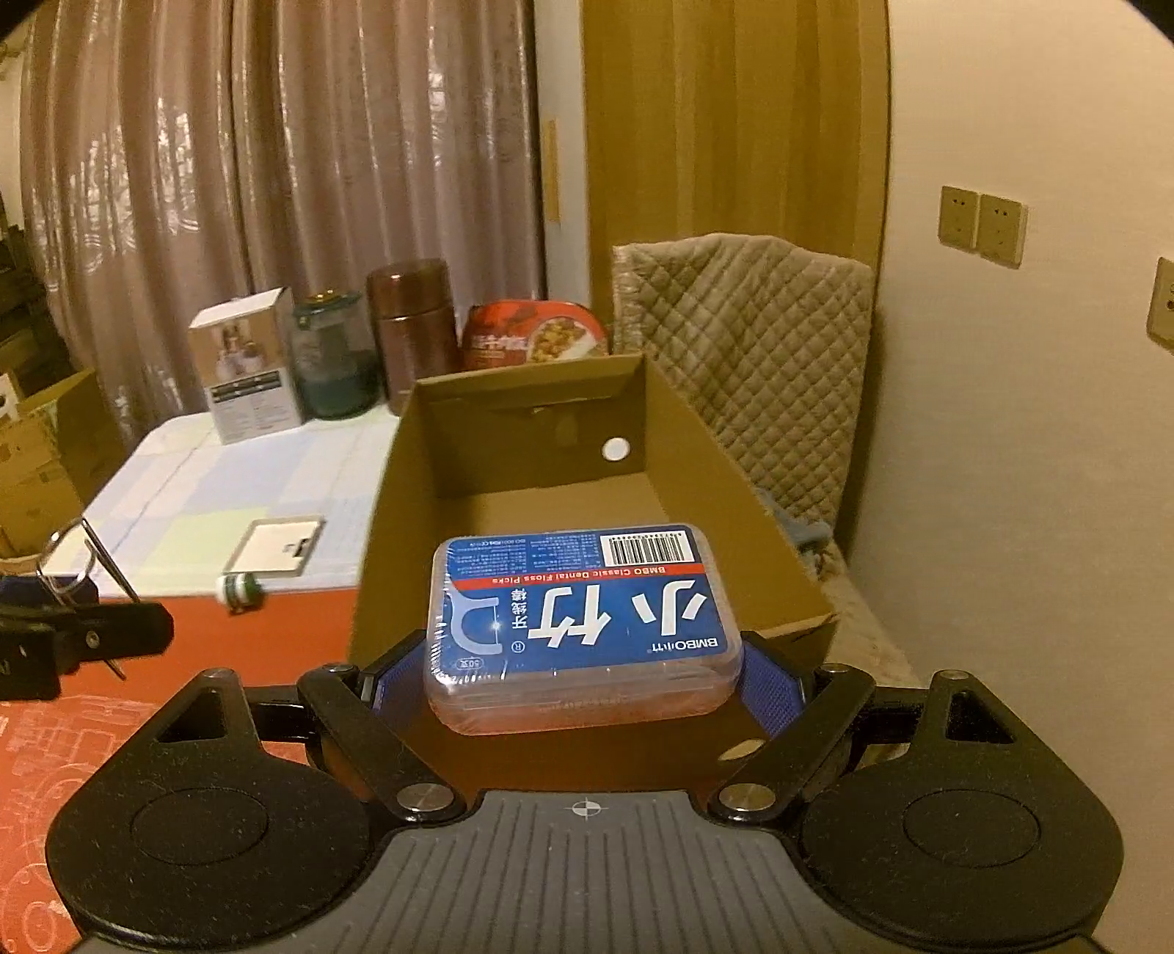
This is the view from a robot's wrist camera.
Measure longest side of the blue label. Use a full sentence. The actual length of the blue label is close to 2.6 inches.
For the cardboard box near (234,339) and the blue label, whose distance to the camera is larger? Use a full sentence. Of the cardboard box near (234,339) and the blue label, the more distant from the viewpoint is the cardboard box.
